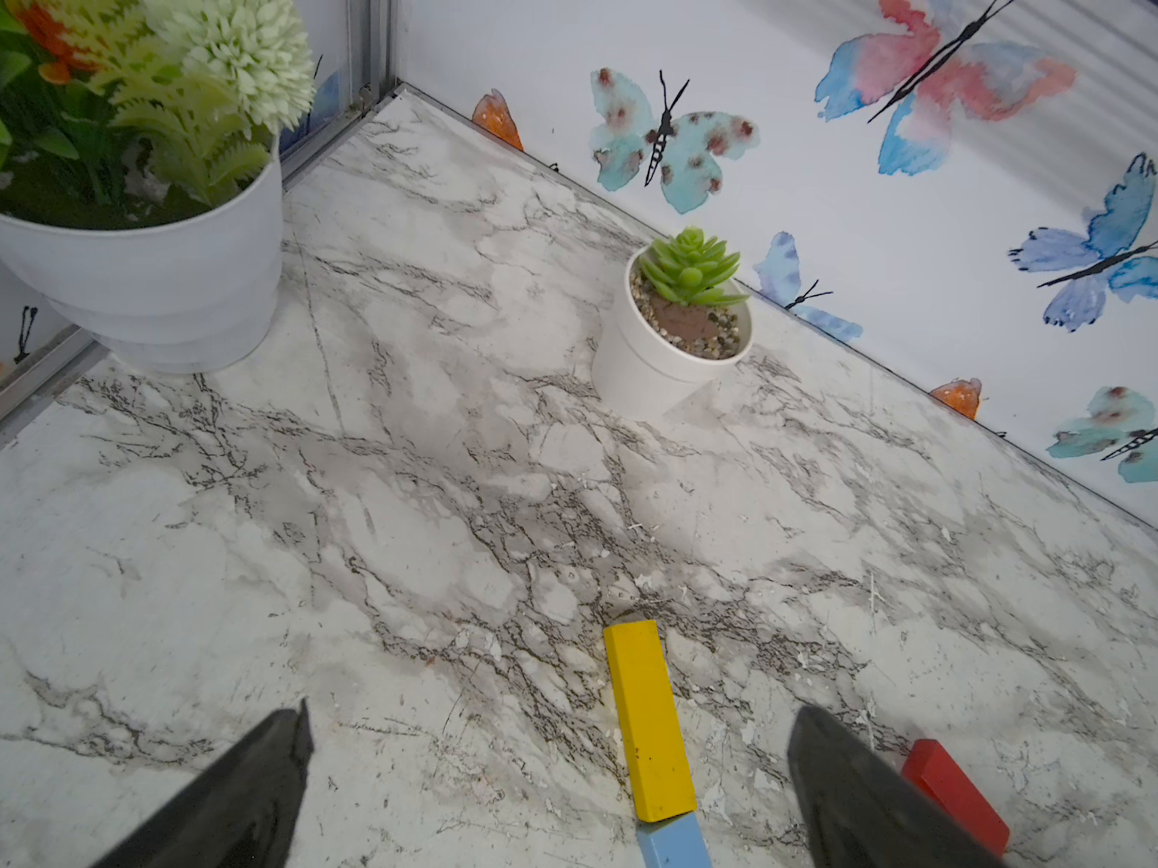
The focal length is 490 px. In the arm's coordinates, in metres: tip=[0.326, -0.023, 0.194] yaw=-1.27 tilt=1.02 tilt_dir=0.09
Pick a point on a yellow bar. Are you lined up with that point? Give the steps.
Yellow bar: at (650, 718)
Where the gripper would land, going straight down: (422, 737)
Error right in the image ≈ 0.120 m
Error up in the image ≈ 0.009 m
Image right, in the arm's axes = (cos(yaw), sin(yaw)) = (cos(-1.27), sin(-1.27)) = (0.296, -0.955)
Image up, in the arm's axes = (-sin(yaw), cos(yaw)) = (0.955, 0.296)
Move = error right × image right + error up × image up = 0.120 × (0.296, -0.955) + 0.009 × (0.955, 0.296) = (0.044, -0.112) m
Goal = tip + move = (0.326, -0.023) + (0.044, -0.112) = (0.370, -0.135) m
Distance to move = √(0.044² + (-0.112)²) = 0.120 m
Lined up (within 0.02 m)? 0.120 ≥ 0.02, so no
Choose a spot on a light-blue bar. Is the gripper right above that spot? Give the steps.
Light-blue bar: at (673, 848)
Where the gripper would land, going straight down: (422, 737)
Error right in the image ≈ 0.126 m
Error up in the image ≈ -0.045 m
Image right, in the arm's axes = (cos(yaw), sin(yaw)) = (cos(-1.27), sin(-1.27)) = (0.296, -0.955)
Image up, in the arm's axes = (-sin(yaw), cos(yaw)) = (0.955, 0.296)
Move = error right × image right + error up × image up = 0.126 × (0.296, -0.955) + (-0.045) × (0.955, 0.296) = (-0.006, -0.134) m
Goal = tip + move = (0.326, -0.023) + (-0.006, -0.134) = (0.320, -0.157) m
Distance to move = √((-0.006)² + (-0.134)²) = 0.134 m
Lined up (within 0.02 m)? 0.134 ≥ 0.02, so no
